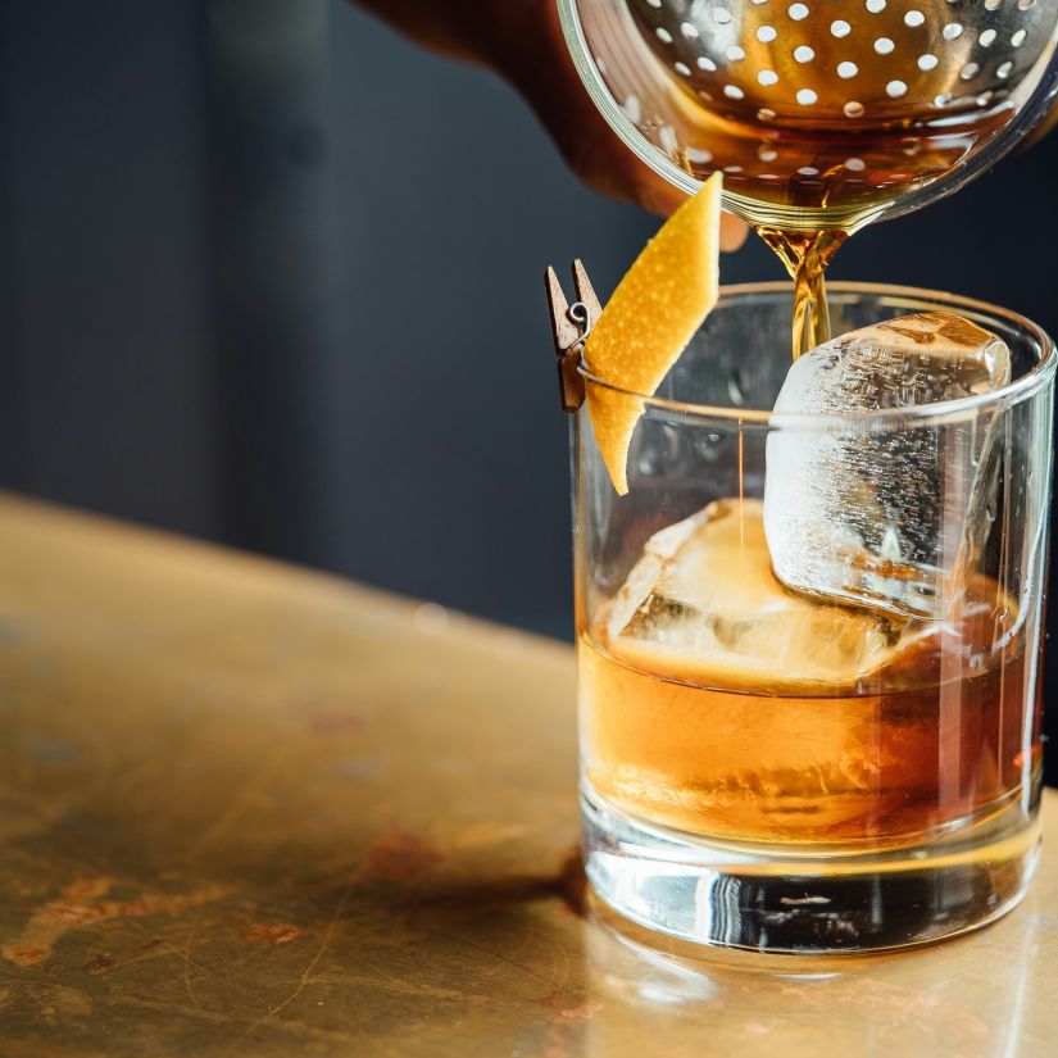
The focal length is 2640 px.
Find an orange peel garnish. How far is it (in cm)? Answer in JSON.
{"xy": [652, 323], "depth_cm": 44.9}
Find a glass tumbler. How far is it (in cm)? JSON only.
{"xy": [808, 689], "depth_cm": 44.2}
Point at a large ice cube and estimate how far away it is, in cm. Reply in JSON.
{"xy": [882, 467], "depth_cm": 43.4}
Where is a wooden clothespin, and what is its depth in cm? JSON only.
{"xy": [571, 330], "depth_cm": 46.5}
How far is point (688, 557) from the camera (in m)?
0.459
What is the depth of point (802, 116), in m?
0.442
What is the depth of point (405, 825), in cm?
51.9
